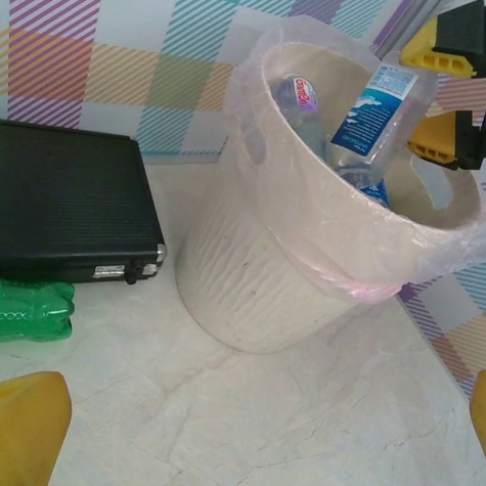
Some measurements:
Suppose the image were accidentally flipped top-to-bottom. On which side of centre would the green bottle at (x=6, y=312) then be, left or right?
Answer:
left
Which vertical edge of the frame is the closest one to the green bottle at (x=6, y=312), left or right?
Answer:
left
